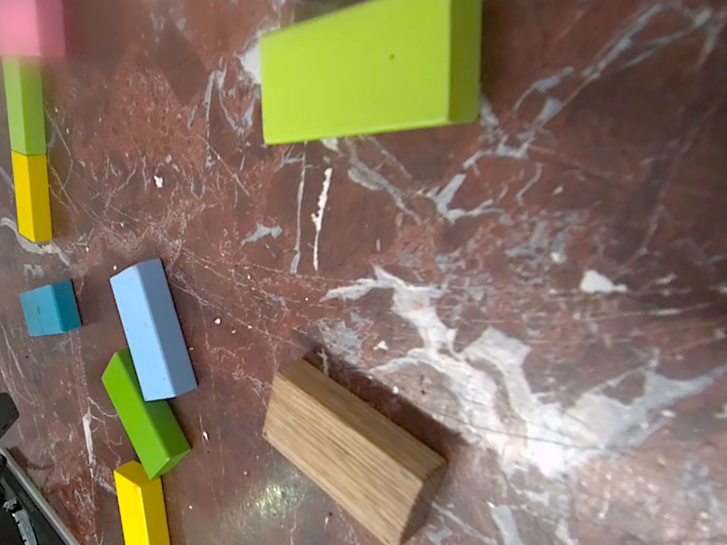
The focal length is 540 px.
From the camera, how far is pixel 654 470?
14.6 cm

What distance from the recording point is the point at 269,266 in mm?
203

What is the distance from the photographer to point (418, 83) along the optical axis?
0.144m

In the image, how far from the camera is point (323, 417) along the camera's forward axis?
181 millimetres

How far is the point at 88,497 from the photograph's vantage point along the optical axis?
1.154 ft

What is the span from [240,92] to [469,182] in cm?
9.0

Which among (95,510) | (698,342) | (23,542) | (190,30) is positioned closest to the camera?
(698,342)

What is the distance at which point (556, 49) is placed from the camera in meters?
0.142

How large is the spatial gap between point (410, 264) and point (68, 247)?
0.751 ft

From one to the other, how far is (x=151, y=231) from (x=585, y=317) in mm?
179

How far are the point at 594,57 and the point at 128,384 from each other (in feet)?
0.735

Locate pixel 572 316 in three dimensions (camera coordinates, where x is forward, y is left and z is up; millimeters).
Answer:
(150, -46, -11)

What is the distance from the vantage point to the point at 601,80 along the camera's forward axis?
0.454ft

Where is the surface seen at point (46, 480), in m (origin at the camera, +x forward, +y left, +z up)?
(0.402, 0.269, -0.167)

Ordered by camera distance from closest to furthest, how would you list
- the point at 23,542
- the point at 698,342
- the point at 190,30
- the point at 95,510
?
the point at 698,342 → the point at 190,30 → the point at 95,510 → the point at 23,542

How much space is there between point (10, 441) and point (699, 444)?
1.705 feet

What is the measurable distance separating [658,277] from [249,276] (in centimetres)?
12.7

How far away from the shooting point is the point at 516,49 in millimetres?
146

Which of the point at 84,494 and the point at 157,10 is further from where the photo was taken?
the point at 84,494

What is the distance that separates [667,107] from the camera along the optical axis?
134mm

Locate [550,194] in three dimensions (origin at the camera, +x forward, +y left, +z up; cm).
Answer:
(14.7, -4.0, 1.6)

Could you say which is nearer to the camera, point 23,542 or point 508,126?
point 508,126

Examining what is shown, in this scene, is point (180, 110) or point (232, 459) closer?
point (180, 110)
